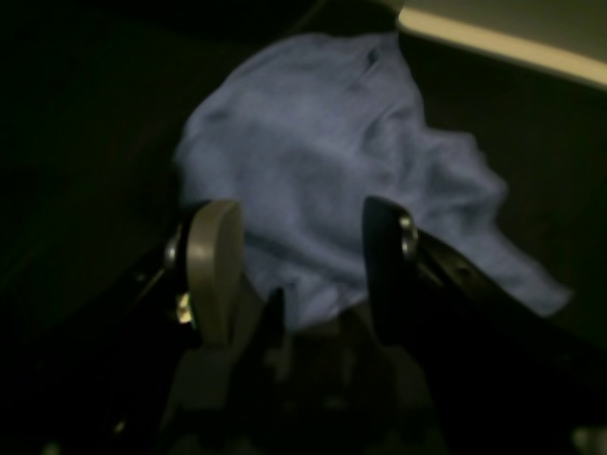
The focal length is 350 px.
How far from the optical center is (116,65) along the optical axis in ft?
1.328

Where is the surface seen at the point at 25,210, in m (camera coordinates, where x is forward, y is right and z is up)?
(0.299, -0.244, 0.015)

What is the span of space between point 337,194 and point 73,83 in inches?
12.76

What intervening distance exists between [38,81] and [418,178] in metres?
0.433

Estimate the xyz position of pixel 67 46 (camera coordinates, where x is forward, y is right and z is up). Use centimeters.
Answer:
(41.8, -28.9, 22.2)

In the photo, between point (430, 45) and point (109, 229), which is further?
point (430, 45)

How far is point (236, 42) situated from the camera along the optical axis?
449 millimetres

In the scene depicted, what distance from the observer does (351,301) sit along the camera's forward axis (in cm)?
29.0

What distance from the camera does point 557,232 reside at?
352mm

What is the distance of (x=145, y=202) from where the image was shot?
0.317 meters

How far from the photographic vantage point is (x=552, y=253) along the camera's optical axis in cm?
33.9

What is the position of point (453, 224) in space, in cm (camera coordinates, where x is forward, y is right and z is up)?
(34.2, 14.7, 0.3)

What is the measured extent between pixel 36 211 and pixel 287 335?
245mm

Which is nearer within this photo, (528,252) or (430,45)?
(528,252)

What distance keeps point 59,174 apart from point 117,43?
210mm

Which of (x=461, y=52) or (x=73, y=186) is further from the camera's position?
(x=461, y=52)

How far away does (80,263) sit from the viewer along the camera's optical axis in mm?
283

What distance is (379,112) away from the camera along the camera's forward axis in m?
0.397

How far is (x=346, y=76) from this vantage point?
42.7 cm

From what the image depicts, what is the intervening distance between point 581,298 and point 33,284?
0.472m

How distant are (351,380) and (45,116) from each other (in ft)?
1.289
